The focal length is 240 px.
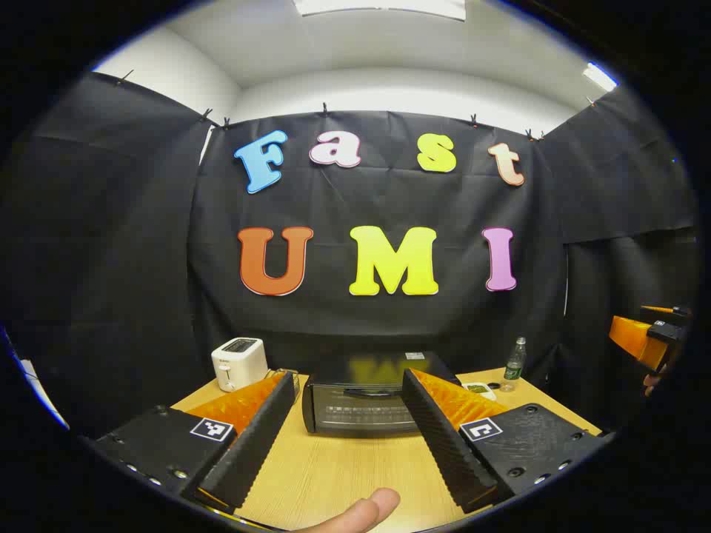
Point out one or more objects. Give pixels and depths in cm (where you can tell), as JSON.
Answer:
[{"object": "wooden table", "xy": [326, 474]}, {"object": "black electric oven", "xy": [363, 400], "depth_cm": 40.9}, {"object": "white toaster", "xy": [238, 363], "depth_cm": 55.3}]

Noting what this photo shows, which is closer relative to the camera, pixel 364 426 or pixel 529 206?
pixel 364 426

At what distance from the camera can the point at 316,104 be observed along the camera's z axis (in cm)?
100.6

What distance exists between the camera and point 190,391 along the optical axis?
0.701 meters

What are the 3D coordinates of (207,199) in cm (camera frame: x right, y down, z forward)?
(-64.8, -33.9, 85.8)

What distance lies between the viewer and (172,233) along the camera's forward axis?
73.4 cm

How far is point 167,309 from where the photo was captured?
2.249 feet

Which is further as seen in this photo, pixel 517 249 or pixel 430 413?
pixel 517 249

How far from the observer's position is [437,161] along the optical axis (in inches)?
37.12

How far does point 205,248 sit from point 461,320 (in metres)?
1.084

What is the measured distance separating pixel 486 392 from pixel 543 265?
67.2cm

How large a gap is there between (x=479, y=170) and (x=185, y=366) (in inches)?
63.65

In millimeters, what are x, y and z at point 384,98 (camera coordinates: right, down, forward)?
(171, -1093, 1017)

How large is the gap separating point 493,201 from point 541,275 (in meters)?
0.424

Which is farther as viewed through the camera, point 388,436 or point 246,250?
point 246,250

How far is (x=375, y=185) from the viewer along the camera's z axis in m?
0.925

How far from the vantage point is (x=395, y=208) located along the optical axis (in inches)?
36.23

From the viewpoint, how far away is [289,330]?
0.846 metres
